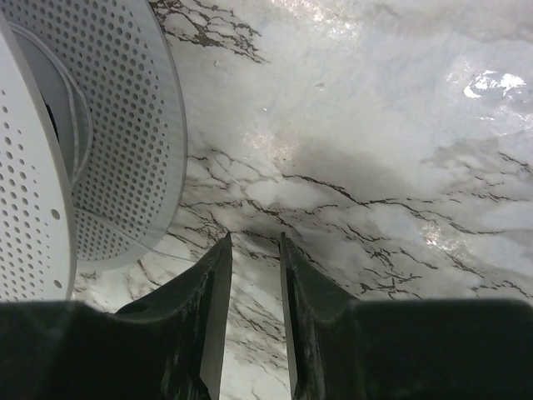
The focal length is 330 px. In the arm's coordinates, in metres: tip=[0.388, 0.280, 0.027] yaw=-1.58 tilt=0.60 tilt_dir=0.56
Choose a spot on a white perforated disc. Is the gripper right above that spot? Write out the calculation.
White perforated disc: pixel (37, 245)
Where the gripper would land: (262, 236)
Offset right in the image ≈ -0.053 m
Offset up in the image ≈ 0.022 m, ignoring height (the point only appears below the landing spot because of the viewpoint)
Image right, in the arm's axes = (cos(yaw), sin(yaw)) = (cos(-1.58), sin(-1.58)) = (-0.009, -1.000)
Image up, in the arm's axes = (-sin(yaw), cos(yaw)) = (1.000, -0.009)
Move = offset right × image right + offset up × image up = -0.053 × (-0.009, -1.000) + 0.022 × (1.000, -0.009) = (0.022, 0.053) m
Goal = tip + move = (0.388, 0.280) + (0.022, 0.053) = (0.410, 0.333) m
Distance to move = √(0.022² + 0.053²) = 0.057 m
Lined up (within 0.02 m)? 0.057 ≥ 0.02, so no
